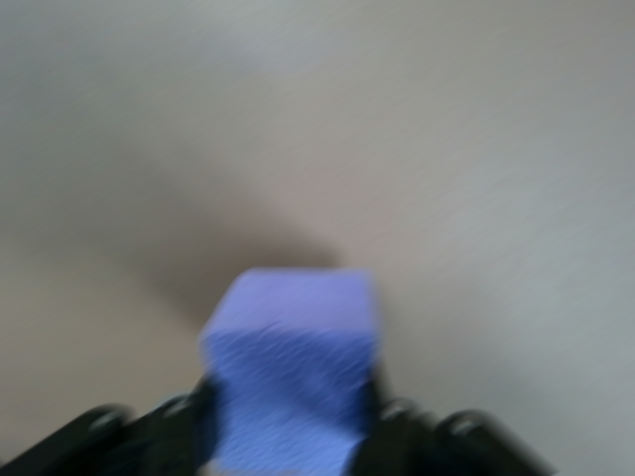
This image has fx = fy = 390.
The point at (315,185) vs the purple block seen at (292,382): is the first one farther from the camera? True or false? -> true
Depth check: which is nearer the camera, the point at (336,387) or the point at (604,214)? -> the point at (336,387)
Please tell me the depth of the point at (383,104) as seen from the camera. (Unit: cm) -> 18.4 centimetres
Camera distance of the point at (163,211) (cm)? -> 19.9 centimetres
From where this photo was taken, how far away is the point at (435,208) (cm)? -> 19.4 centimetres
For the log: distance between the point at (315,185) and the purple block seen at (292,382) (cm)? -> 9.9 centimetres
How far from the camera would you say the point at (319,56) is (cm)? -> 18.0 centimetres
